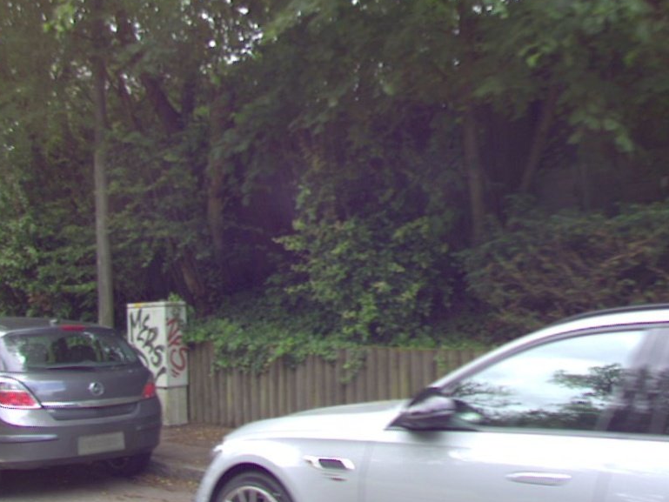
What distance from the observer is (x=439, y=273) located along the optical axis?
29.6ft

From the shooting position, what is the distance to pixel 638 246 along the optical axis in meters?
6.61

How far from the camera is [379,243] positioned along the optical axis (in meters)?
8.88

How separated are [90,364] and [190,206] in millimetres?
4301

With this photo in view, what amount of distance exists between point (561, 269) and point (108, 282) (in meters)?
7.77

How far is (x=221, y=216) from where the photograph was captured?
35.9ft

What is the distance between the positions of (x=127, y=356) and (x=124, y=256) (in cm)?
488

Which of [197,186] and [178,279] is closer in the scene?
[197,186]

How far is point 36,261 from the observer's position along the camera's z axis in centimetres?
1234

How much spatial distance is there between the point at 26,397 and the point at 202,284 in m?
4.66

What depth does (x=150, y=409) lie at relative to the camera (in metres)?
7.50

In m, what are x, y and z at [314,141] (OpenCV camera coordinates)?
(-0.25, -1.33, 10.94)

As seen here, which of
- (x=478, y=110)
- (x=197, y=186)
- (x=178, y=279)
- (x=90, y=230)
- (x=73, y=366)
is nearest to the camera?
(x=73, y=366)

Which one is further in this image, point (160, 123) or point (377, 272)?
point (160, 123)

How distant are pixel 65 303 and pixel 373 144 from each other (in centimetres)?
586

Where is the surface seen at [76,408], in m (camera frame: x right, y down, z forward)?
(-2.06, 1.23, 6.94)

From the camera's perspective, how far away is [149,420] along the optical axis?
7427 mm

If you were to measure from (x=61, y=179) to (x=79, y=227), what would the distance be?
245 centimetres

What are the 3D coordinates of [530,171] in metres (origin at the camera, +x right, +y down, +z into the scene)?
(2.46, -0.96, 10.90)

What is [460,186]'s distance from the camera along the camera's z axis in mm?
9162

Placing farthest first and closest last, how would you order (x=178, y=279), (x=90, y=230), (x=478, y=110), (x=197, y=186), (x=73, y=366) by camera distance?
(x=178, y=279) > (x=90, y=230) > (x=197, y=186) > (x=478, y=110) > (x=73, y=366)

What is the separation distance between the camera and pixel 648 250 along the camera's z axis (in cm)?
729

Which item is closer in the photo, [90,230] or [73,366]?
[73,366]
